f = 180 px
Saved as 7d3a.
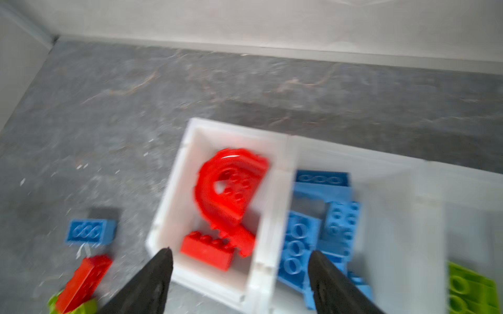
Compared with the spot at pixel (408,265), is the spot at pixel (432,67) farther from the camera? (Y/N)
Y
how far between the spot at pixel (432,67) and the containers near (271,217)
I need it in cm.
Between the spot at pixel (432,67) and the containers near (271,217), the distance is 33.6 centimetres.
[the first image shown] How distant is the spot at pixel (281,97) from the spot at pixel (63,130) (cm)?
The distance from the spot at pixel (63,130) to the spot at pixel (281,97) is 44.0 centimetres.
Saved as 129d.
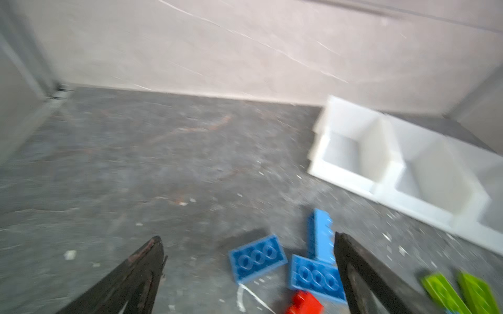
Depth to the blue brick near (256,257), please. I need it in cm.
Measured from the camera, the blue brick near (256,257) is 21.8 centimetres away.
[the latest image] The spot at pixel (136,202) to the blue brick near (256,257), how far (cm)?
distance from the spot at pixel (136,202) to the blue brick near (256,257) is roughly 18.4 centimetres
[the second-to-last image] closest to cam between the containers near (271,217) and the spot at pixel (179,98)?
For the containers near (271,217) versus the spot at pixel (179,98), closer to the camera is the containers near (271,217).
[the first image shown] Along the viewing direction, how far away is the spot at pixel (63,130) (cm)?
The spot at pixel (63,130) lies at roughly 36.2 centimetres from the camera.
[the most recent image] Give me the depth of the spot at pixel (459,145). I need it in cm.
The spot at pixel (459,145) has a depth from the camera of 36.5 centimetres.
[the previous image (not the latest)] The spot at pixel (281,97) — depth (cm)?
In camera coordinates, the spot at pixel (281,97) has a depth of 29.0 centimetres.
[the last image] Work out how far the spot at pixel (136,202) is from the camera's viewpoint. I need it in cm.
Seen from the camera, the spot at pixel (136,202) lies at a depth of 25.5 centimetres.
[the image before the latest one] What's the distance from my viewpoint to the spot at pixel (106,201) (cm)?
The estimated depth of the spot at pixel (106,201) from the camera is 29.6 centimetres.
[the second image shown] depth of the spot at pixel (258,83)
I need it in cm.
Measured from the camera, the spot at pixel (258,83) is 47.5 centimetres away.
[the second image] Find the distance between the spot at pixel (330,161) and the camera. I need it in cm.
The range from the camera to the spot at pixel (330,161) is 36.4 centimetres.
